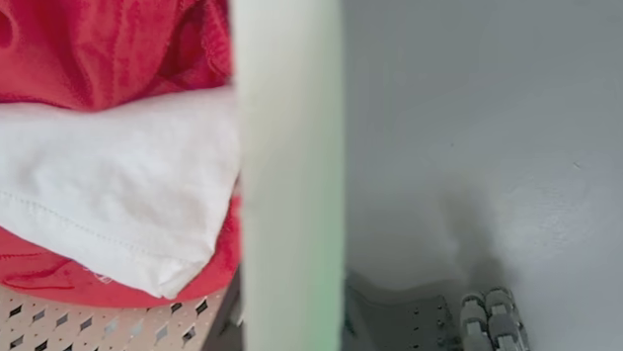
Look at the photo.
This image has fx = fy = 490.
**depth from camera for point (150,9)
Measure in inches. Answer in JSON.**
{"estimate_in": 7.1}

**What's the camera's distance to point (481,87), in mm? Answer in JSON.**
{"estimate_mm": 392}

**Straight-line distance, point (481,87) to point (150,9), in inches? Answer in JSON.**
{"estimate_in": 11.2}

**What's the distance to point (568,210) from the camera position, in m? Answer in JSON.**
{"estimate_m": 0.411}

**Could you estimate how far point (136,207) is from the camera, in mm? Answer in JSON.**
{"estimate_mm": 181}

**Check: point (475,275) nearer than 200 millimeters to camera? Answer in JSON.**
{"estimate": false}

